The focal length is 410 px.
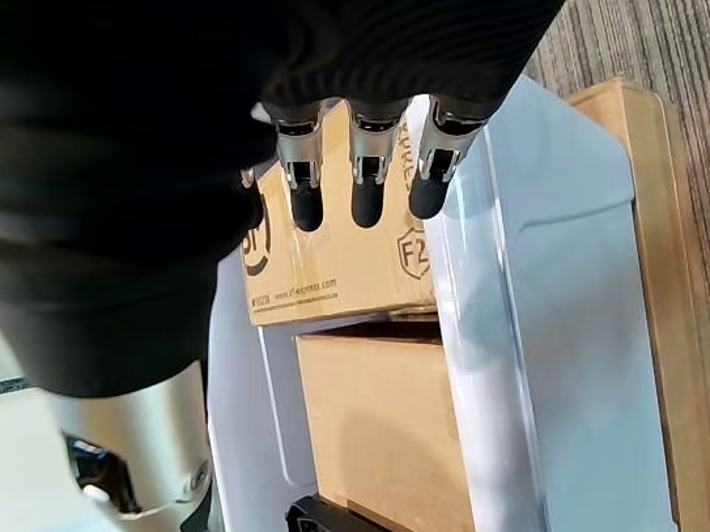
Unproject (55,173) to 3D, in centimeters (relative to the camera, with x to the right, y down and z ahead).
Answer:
(-3.3, -1.0, 4.6)

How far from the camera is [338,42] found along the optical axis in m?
0.064

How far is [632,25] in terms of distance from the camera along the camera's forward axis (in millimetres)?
474

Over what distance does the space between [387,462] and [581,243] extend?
0.706ft

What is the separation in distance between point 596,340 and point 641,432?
0.100 metres

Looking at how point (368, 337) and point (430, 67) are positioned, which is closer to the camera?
point (430, 67)

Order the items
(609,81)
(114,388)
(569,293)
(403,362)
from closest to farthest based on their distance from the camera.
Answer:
(114,388)
(569,293)
(403,362)
(609,81)

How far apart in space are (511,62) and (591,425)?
230 millimetres

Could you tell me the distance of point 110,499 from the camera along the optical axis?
0.238 feet

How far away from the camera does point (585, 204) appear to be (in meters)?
0.268

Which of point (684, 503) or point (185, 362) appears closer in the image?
point (185, 362)

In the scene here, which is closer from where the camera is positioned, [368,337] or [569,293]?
[569,293]

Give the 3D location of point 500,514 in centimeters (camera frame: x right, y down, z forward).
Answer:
(5.9, 10.2, 16.4)

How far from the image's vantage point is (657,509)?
299 millimetres

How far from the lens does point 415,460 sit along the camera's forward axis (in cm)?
29.7

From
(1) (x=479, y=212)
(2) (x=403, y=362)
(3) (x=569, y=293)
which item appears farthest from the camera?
(2) (x=403, y=362)

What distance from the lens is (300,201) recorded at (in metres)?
0.152

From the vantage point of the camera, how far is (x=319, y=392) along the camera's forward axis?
1.312 feet

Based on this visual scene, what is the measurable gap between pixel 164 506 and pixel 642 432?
338 millimetres

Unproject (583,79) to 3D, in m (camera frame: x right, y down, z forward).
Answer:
(0.273, -0.223, 0.516)

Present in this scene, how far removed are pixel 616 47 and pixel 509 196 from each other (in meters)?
0.428

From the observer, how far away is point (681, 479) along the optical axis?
0.336 m

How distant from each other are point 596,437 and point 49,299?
27.7cm
